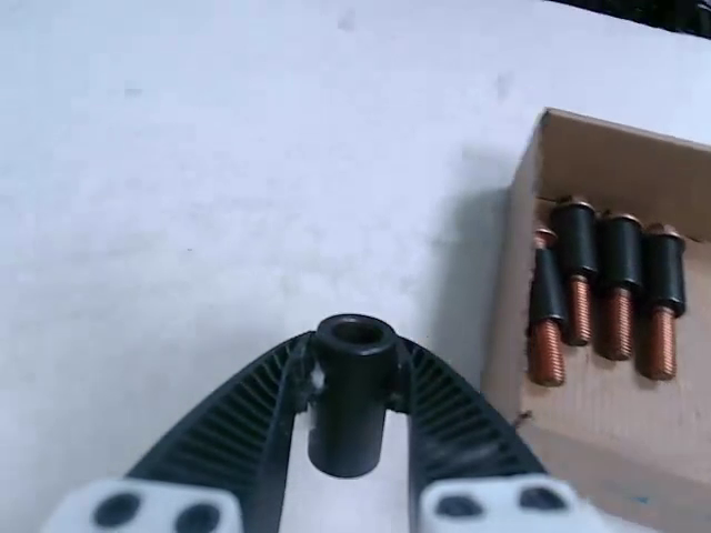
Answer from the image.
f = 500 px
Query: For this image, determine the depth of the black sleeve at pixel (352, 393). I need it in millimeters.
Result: 119 mm
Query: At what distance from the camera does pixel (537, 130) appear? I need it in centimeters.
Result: 22 cm
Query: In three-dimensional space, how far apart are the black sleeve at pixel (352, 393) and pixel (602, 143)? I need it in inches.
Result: 7 in
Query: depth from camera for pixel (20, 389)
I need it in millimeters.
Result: 185 mm
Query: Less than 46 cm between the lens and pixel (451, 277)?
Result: Yes
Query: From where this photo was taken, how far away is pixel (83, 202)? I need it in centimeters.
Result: 24 cm
